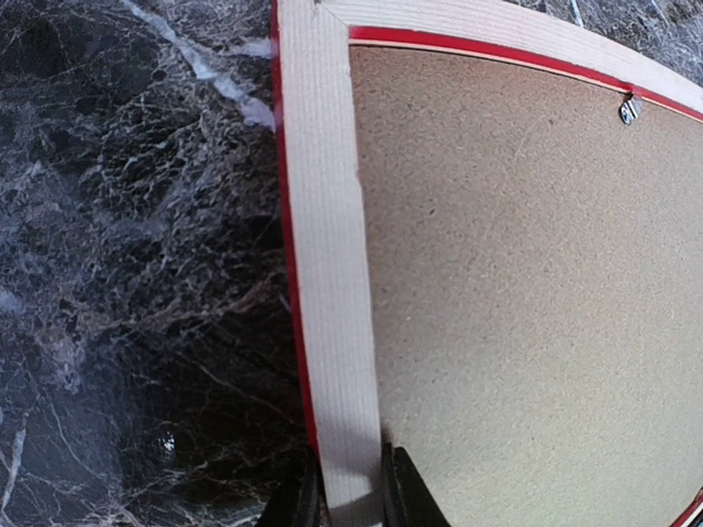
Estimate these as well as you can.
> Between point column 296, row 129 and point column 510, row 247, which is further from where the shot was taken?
point column 510, row 247
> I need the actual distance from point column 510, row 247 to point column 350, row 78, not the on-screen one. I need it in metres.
0.066
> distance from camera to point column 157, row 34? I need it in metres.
0.080
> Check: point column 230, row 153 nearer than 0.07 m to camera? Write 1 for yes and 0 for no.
0
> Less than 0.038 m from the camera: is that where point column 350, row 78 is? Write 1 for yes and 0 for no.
0
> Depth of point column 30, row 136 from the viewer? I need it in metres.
0.074
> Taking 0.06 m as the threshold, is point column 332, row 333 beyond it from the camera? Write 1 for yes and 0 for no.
1
